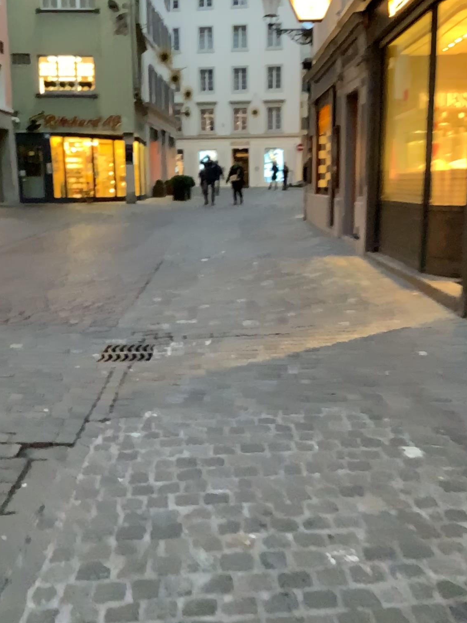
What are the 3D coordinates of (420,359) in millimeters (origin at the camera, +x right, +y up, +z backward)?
(1163, -297, -4100)

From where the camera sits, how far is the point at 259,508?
2.44 m

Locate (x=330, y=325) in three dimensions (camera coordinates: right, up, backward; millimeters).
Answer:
(724, -101, -4904)

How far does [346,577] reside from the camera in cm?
203

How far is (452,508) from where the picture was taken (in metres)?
2.40

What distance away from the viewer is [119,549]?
2210 mm

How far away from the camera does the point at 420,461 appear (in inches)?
109

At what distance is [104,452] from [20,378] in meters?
1.22

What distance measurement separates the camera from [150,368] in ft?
13.4

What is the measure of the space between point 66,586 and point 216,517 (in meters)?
0.58

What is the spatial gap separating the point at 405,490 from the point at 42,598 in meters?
1.36

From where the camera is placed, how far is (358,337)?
181 inches

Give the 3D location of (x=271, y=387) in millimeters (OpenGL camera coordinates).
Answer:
(215, -424, -3707)

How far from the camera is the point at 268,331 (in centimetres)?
481

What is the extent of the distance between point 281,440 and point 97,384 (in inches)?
51.2

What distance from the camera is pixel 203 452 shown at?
2.92m
